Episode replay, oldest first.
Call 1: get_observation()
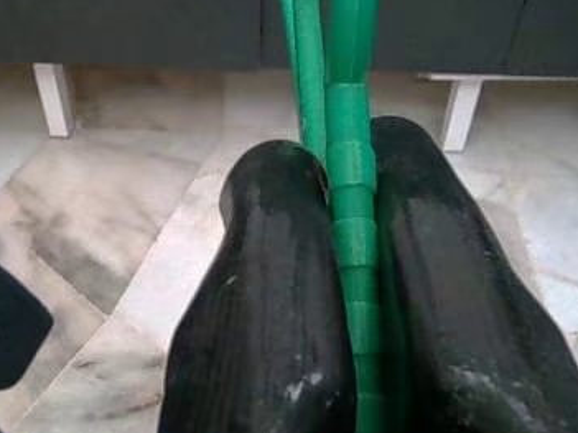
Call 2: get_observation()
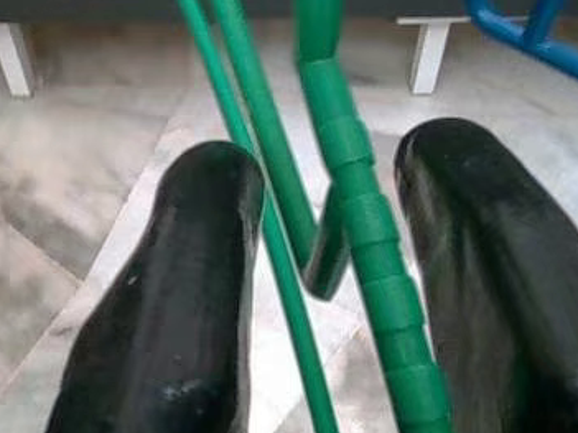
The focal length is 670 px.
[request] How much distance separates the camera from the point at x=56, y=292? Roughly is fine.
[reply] 37 inches
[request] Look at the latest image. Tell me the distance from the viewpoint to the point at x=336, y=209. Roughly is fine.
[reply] 3 inches
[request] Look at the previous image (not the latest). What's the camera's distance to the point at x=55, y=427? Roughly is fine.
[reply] 33 inches
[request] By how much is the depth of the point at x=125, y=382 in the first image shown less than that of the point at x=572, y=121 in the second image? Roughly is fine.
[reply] 13 inches
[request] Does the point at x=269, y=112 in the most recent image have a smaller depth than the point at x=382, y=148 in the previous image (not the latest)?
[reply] Nope
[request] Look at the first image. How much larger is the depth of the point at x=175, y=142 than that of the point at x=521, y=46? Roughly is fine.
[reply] 9 inches
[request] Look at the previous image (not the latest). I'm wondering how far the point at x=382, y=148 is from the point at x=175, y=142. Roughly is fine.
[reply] 46 inches
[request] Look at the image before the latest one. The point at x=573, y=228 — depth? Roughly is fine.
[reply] 44 inches
